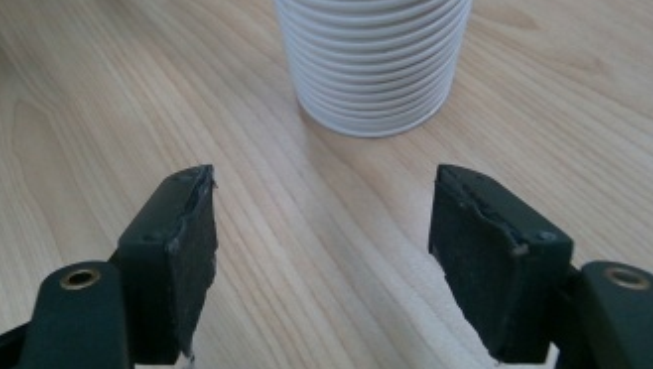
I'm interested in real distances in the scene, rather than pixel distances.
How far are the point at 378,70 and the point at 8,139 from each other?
19.4 cm

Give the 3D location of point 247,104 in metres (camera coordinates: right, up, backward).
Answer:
(-0.038, 0.038, -0.203)

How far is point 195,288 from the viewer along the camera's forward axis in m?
0.080

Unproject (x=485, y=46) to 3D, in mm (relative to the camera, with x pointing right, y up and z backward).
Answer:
(72, 63, -202)

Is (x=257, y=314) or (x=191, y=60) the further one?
(x=191, y=60)

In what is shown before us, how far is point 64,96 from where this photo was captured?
219 millimetres

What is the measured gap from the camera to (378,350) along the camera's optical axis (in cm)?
15.1

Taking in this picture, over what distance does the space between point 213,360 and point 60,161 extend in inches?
4.95

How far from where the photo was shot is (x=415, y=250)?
164 mm

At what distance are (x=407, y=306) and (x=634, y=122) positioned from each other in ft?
0.381

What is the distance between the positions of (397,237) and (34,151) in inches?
7.17

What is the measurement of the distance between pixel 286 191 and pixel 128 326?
123 millimetres

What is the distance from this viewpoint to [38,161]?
202 millimetres

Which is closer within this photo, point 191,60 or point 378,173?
point 378,173

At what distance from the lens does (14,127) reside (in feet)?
0.701

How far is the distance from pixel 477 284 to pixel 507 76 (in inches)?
5.42

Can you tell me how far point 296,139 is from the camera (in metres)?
0.191

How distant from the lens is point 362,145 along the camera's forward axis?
18.6cm

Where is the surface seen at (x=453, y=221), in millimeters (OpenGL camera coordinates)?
(26, -8, -92)

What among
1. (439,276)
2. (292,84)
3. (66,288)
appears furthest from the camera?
(292,84)

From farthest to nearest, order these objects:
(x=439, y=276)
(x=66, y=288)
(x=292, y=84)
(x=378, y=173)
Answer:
(x=292, y=84) → (x=378, y=173) → (x=439, y=276) → (x=66, y=288)

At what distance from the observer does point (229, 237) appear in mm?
174

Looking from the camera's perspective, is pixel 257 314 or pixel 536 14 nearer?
pixel 257 314
